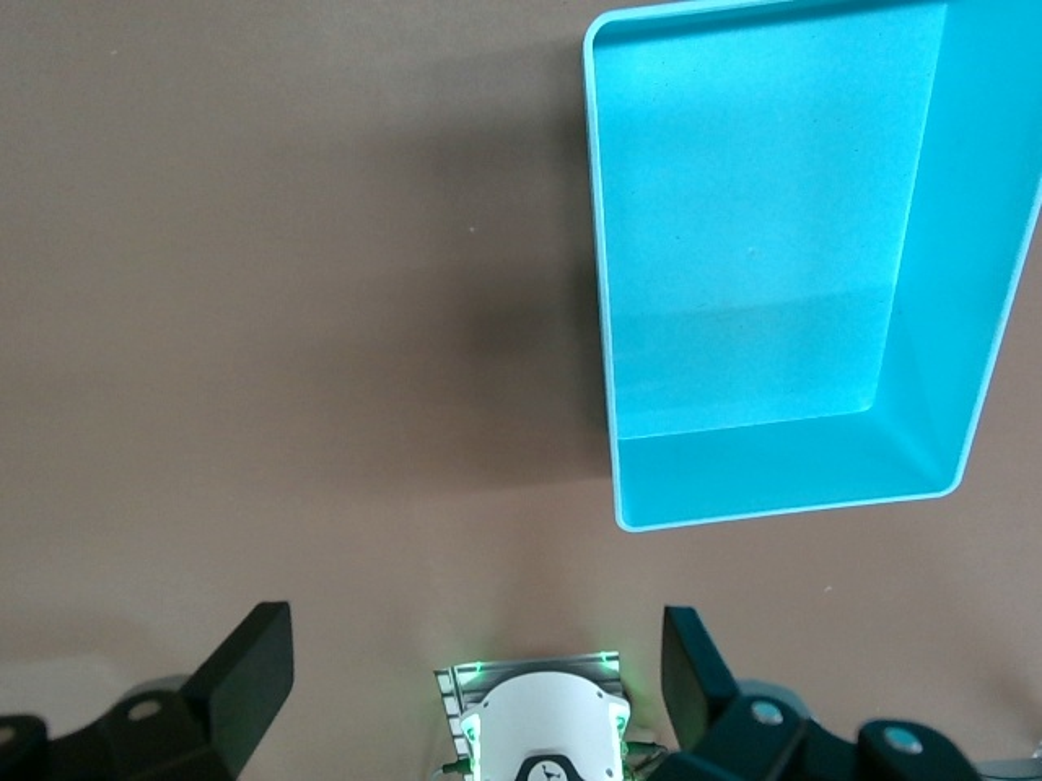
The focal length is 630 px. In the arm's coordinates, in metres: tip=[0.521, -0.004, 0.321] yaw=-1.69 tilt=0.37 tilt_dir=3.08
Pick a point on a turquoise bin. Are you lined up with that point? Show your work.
Turquoise bin: pixel (819, 170)
Going straight down, the gripper lands at: (494, 264)
Offset right in the picture ≈ 0.220 m
Offset up in the picture ≈ 0.065 m
Picture right, in the arm's axes = (cos(yaw), sin(yaw)) = (cos(-1.69), sin(-1.69)) = (-0.119, -0.993)
Picture up, in the arm's axes = (-sin(yaw), cos(yaw)) = (0.993, -0.119)
Move = offset right * picture right + offset up * picture up = 0.220 * (-0.119, -0.993) + 0.065 * (0.993, -0.119) = (0.038, -0.226) m
New position = tip + move = (0.521, -0.004) + (0.038, -0.226) = (0.559, -0.230) m
Length of the move = sqrt(0.038^2 + (-0.226)^2) = 0.229 m
Lined up (within 0.02 m)? 0.229 >= 0.02, so no
